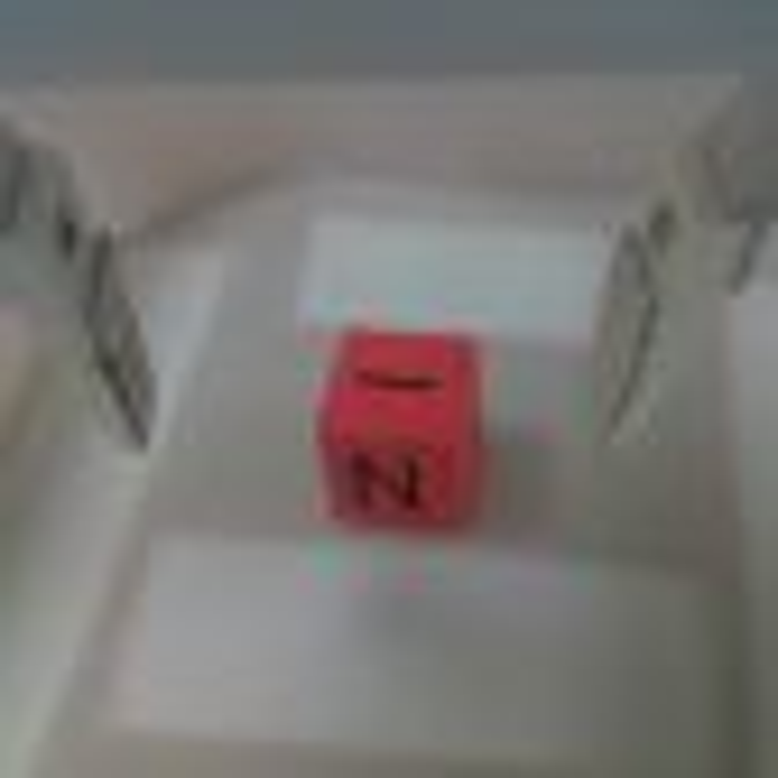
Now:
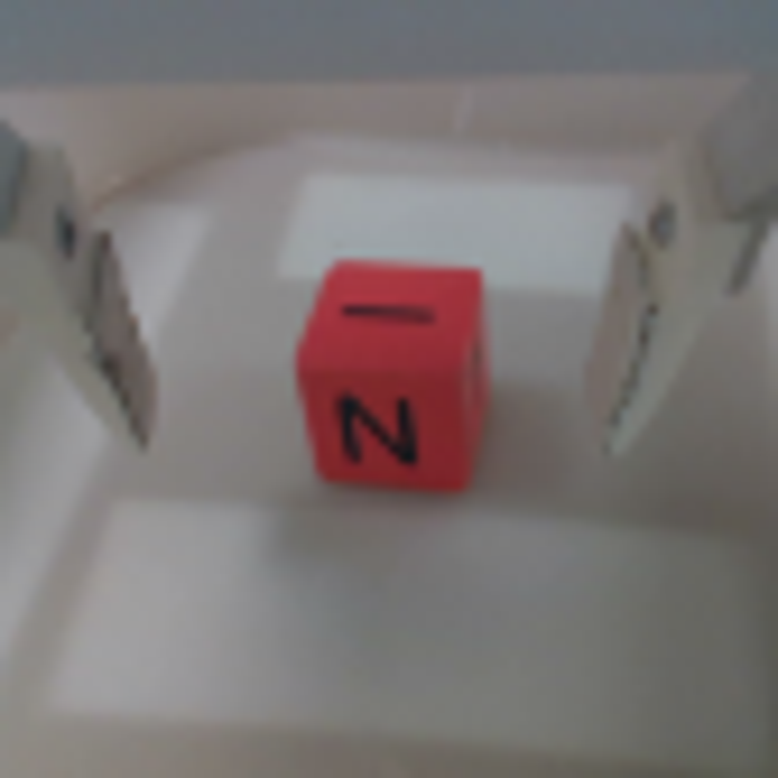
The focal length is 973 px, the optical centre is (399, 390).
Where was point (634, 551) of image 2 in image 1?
[612, 587]
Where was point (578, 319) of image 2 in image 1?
[567, 366]
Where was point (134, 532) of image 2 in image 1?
[172, 567]
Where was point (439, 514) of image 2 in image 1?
[442, 552]
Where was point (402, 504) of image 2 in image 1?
[409, 543]
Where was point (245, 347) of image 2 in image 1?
[266, 391]
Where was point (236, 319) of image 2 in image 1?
[257, 364]
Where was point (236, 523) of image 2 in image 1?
[262, 559]
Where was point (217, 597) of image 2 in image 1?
[248, 628]
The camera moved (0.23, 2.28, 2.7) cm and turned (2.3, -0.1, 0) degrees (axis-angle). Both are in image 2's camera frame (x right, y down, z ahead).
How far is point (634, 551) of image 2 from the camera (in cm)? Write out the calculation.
Match in image 1: (612, 587)
Lens distortion: small
With the camera's turn undone = (612, 587) rotated by (-2.3, 0.1, 0) degrees = (616, 628)
Disparity in y = 628 - 551 = 77 px
Pixels from centre = 628 - 390 = 238 px
Depth = (focal length * move down - pixels from centre * move ahead) / disparity = (973 * 2.28 - 238 * 2.7) / 77 = (2218.44 - 642.6) / 77 = 1575.84 / 77 = 20.5 cm
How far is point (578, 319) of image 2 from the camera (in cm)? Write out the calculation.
Match in image 1: (567, 366)
Lens distortion: small
With the camera's turn undone = (567, 366) rotated by (-2.3, 0.1, 0) degrees = (569, 405)
Disparity in y = 405 - 319 = 86 px
Pixels from centre = 405 - 390 = 15 px
Depth = (focal length * move down - pixels from centre * move ahead) / disparity = (973 * 2.28 - 15 * 2.7) / 86 = (2218.44 - 40.5) / 86 = 2177.94 / 86 = 25.3 cm
